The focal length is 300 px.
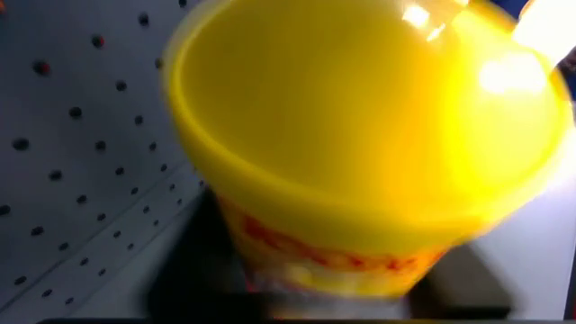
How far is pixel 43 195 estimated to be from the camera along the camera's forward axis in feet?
0.537

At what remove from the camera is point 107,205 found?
0.659ft

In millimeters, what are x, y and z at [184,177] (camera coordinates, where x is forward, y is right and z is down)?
(251, -89, 9)

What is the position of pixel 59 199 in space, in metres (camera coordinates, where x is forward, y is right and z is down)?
(0.172, -0.135, 0.019)

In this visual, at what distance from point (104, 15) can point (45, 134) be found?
6.8cm

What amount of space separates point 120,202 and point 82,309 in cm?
8.9

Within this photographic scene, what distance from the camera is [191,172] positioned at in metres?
0.256

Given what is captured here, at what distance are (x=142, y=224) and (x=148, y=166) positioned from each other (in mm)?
55

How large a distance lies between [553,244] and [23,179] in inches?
14.86

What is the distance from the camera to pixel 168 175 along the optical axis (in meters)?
0.234

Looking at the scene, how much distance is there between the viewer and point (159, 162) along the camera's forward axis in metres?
0.220

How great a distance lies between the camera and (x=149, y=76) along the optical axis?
0.581 feet

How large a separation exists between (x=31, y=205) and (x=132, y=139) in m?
0.064

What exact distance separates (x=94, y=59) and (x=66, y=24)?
0.064 feet

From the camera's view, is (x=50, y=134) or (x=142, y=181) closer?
(x=50, y=134)

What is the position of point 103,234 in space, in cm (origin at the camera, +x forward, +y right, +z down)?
(21.0, -13.3, 4.8)

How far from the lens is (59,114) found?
0.151m

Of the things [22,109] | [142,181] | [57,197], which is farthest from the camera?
[142,181]

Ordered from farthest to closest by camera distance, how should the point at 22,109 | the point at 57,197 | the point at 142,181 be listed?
the point at 142,181 → the point at 57,197 → the point at 22,109

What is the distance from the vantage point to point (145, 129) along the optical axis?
0.641 ft

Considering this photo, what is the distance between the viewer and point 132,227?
9.06 inches

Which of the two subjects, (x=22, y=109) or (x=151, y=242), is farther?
(x=151, y=242)

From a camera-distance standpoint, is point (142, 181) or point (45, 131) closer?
point (45, 131)
